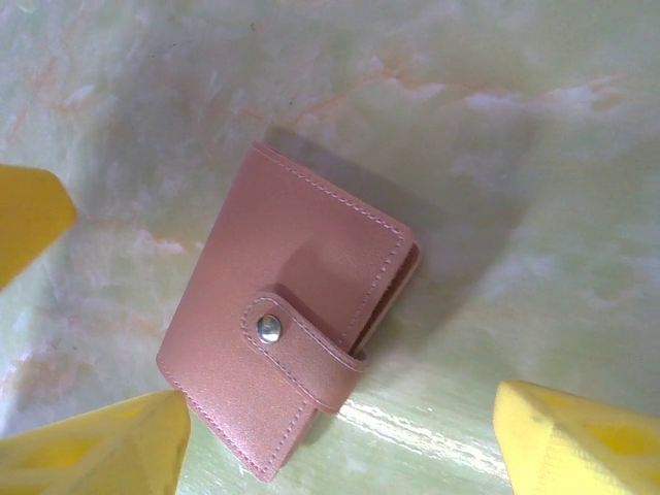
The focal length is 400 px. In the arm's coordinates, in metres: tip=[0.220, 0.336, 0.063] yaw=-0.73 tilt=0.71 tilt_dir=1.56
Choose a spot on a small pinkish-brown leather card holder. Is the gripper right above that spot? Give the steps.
Small pinkish-brown leather card holder: pixel (289, 320)
Spot straight below the gripper: (413, 364)
Offset right in the picture ~ -0.034 m
Offset up in the picture ~ 0.017 m
Picture right, in the arm's axes = (cos(yaw), sin(yaw)) = (cos(-0.73), sin(-0.73)) = (0.745, -0.667)
Picture up, in the arm's axes = (-sin(yaw), cos(yaw)) = (0.667, 0.745)
Move = offset right * picture right + offset up * picture up = -0.034 * (0.745, -0.667) + 0.017 * (0.667, 0.745) = (-0.014, 0.035) m
Goal = tip + move = (0.220, 0.336) + (-0.014, 0.035) = (0.206, 0.371) m
Distance to move = sqrt((-0.014)**2 + 0.035**2) = 0.038 m
Lined up (within 0.02 m)? 0.038 >= 0.02, so no
